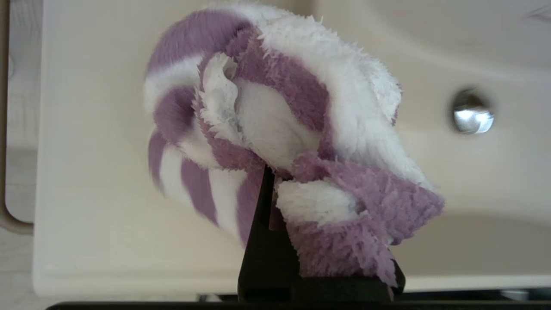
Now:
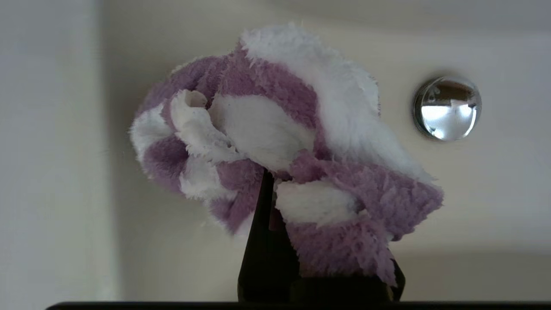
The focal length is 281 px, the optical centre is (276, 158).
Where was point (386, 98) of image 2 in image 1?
[436, 98]
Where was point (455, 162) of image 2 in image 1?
[473, 151]
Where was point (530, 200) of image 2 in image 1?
[515, 185]
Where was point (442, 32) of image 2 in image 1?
[477, 58]
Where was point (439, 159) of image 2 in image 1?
[463, 148]
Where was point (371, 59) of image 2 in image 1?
[430, 68]
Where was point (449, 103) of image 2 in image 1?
[475, 109]
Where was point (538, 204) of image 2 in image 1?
[519, 188]
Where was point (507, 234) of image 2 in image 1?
[499, 208]
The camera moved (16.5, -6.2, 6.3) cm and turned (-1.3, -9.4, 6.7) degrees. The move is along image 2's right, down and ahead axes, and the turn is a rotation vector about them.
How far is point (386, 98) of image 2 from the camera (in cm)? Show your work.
In image 1: (436, 98)
Lens distortion: small
With the camera's turn undone = (436, 98) rotated by (1.3, 9.4, -6.7) degrees = (495, 60)
Shift in x = 495 - 386 = 109 px
Pixels from centre = 495 - 276 = 219 px
Depth = (focal length · move right - pixels from centre · move ahead) / shift = (281 · 16.5 - 219 · 6.3) / 109 = (4636.5 - 1379.7) / 109 = 3256.8 / 109 = 29.9 cm
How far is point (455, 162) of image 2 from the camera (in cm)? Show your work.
In image 1: (473, 151)
Lens distortion: small
With the camera's turn undone = (473, 151) rotated by (1.3, 9.4, -6.7) degrees = (549, 114)
Shift in x = 549 - 455 = 94 px
Pixels from centre = 549 - 276 = 273 px
Depth = (focal length · move right - pixels from centre · move ahead) / shift = (281 · 16.5 - 273 · 6.3) / 94 = (4636.5 - 1719.9) / 94 = 2916.6 / 94 = 31.0 cm
